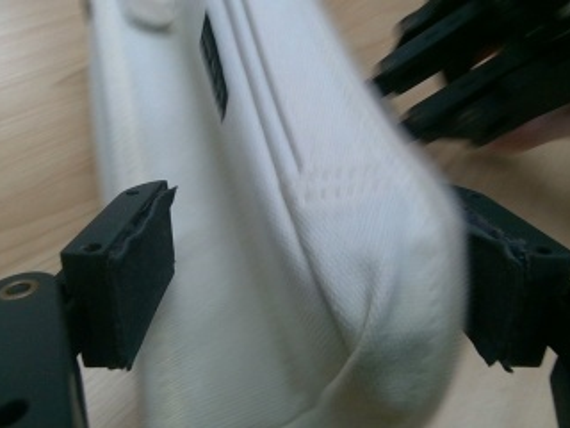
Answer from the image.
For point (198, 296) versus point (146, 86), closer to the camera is point (198, 296).
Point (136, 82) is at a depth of 192 millimetres.
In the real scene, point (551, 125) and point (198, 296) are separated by 179 millimetres, point to point.
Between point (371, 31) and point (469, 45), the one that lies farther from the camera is point (371, 31).
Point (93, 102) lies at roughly 194 millimetres from the camera.
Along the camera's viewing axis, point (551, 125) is 185 millimetres out.
